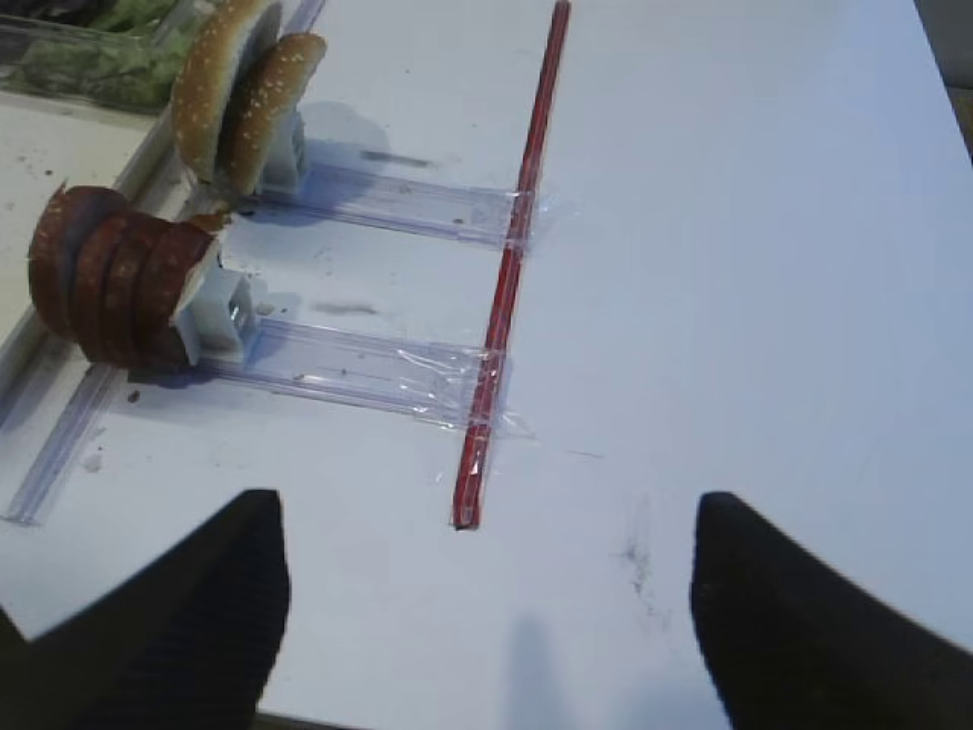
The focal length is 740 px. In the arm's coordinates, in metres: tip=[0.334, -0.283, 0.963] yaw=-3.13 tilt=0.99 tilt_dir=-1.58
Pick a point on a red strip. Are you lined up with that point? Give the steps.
Red strip: at (467, 493)
Where the gripper would land, going straight down: (463, 719)
Gap right in the picture ~ 0.000 m
Gap up in the picture ~ 0.082 m
Picture right, in the arm's axes = (cos(yaw), sin(yaw)) = (cos(-3.13), sin(-3.13)) = (-1.000, -0.012)
Picture up, in the arm's axes = (-sin(yaw), cos(yaw)) = (0.012, -1.000)
Move = gap right * picture right + gap up * picture up = 0.000 * (-1.000, -0.012) + 0.082 * (0.012, -1.000) = (0.001, -0.082) m
Goal = tip + move = (0.334, -0.283) + (0.001, -0.082) = (0.335, -0.365) m
Length of the move = sqrt(0.001**2 + (-0.082)**2) = 0.082 m
Lined up (within 0.02 m)? 0.082 >= 0.02, so no
